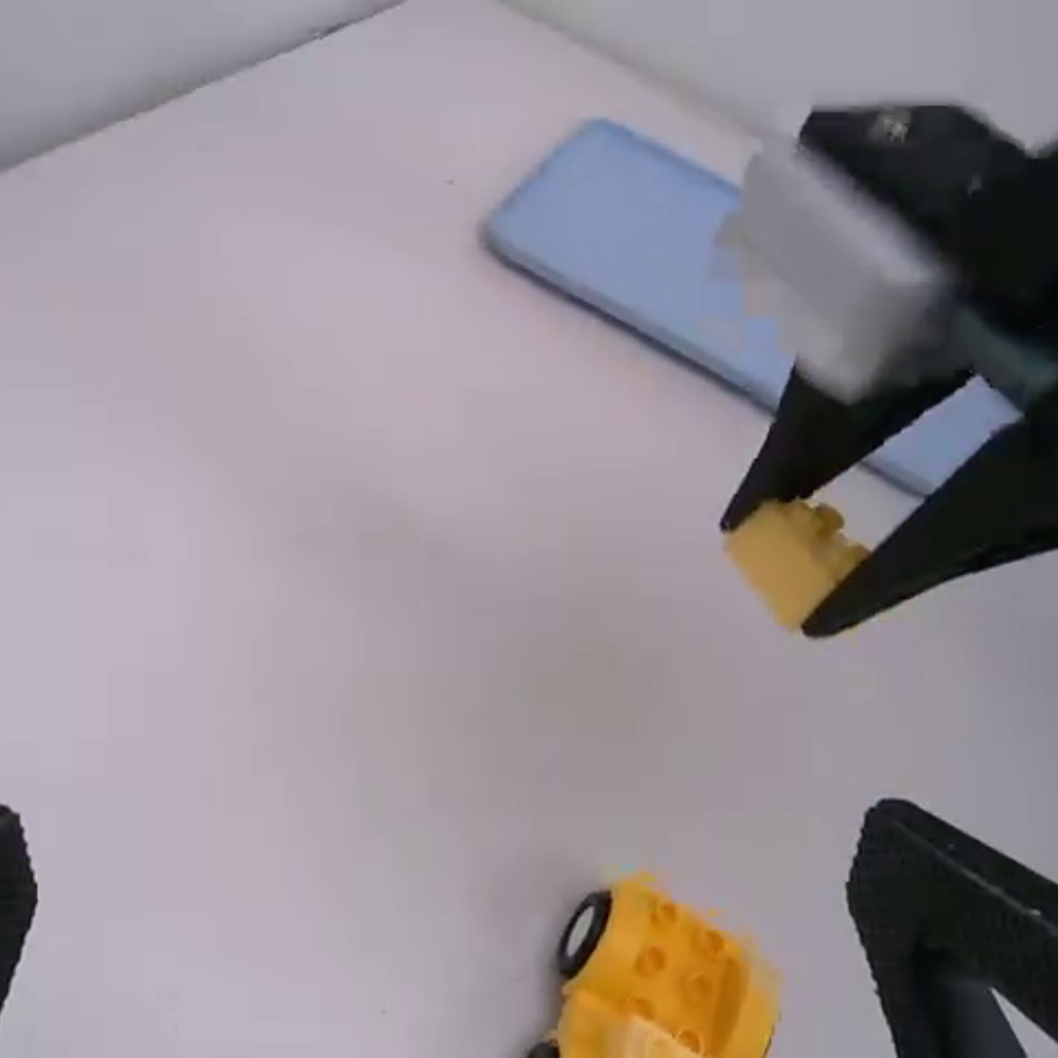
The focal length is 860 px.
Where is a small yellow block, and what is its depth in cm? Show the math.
Location: (787, 560)
Endpoints: (753, 589), (843, 518)
Span in pixels = sqrt((843 - 753)**2 + (589 - 518)**2) = 115 px
Physical span ~ 3.1 cm
Distance from the camera = focal length * physical span / span in pixels = 860 * 3.1 / 115 = 23.2 cm
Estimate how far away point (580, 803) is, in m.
0.309
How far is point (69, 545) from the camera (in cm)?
31.0
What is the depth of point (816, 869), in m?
0.322
